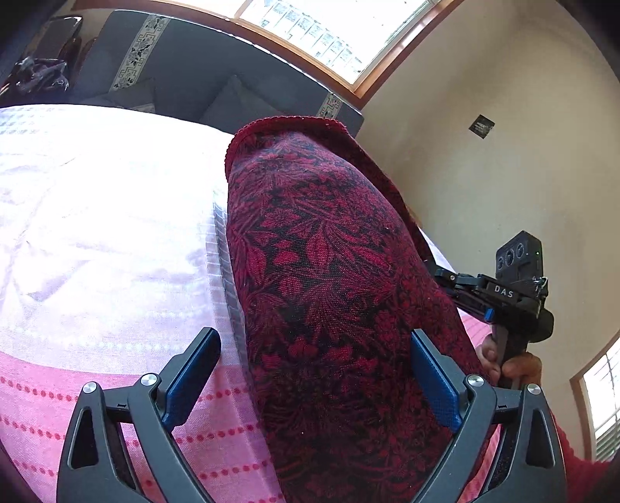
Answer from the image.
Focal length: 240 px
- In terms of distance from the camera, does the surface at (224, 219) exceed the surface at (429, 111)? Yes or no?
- no
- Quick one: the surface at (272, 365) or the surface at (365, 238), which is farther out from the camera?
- the surface at (365, 238)
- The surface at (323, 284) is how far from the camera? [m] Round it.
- 0.10 m
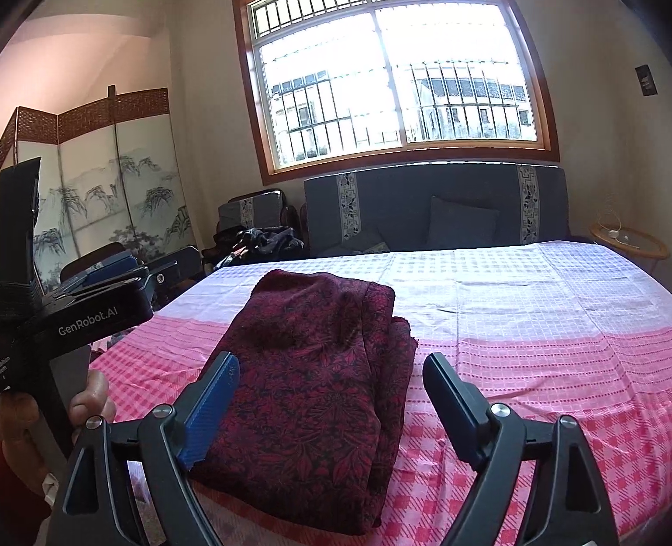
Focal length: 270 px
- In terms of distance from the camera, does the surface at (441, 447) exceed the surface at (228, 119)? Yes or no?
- no
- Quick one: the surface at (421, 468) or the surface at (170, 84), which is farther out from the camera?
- the surface at (170, 84)
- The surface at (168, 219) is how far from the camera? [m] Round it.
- 1.84 m
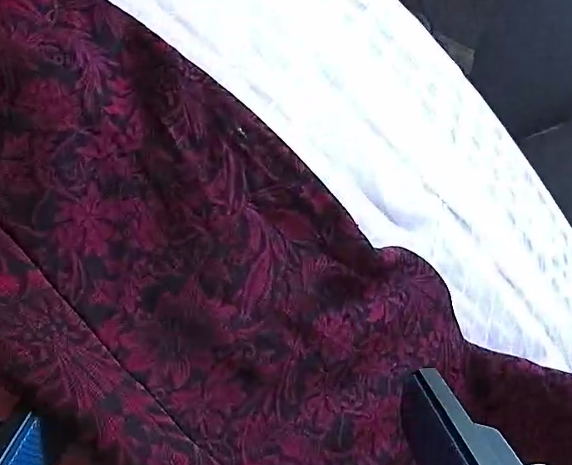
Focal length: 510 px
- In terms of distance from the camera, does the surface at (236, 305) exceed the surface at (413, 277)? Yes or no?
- no
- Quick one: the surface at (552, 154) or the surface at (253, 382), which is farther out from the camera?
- the surface at (552, 154)
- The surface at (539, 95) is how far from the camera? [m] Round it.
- 1.07 m
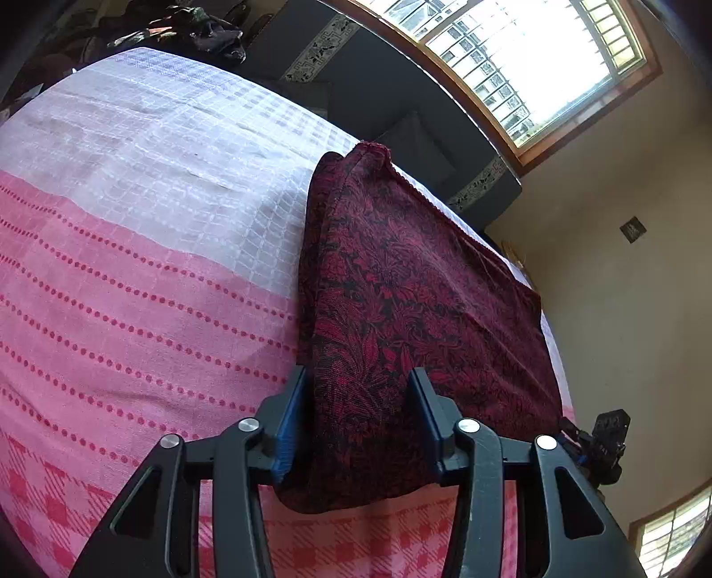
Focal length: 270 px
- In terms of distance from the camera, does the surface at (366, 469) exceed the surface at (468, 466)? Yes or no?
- yes
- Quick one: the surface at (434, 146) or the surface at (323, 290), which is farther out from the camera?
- the surface at (434, 146)
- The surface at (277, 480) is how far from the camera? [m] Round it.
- 0.06 m
